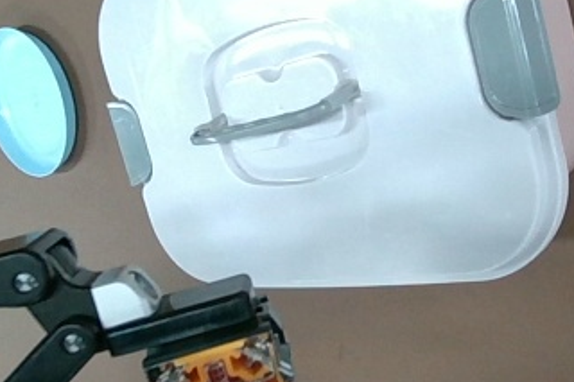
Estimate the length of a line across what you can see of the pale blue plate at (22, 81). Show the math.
Actual size ≈ 18.4 cm
Opposite edges: (3, 27), (52, 173)
Size in pixels = √((52 − 3)² + (173 − 27)²) = 154 px
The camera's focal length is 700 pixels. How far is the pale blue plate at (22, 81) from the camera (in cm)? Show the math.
Distance from the camera = focal length × actual size / size in pixels = 700 × 18.4 / 154 = 83.6 cm
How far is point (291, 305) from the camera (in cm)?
69.3
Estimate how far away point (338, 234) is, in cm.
42.7
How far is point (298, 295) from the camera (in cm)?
68.2
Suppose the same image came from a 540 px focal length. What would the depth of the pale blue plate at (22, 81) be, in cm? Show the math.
Distance from the camera = focal length × actual size / size in pixels = 540 × 18.4 / 154 = 64.5 cm
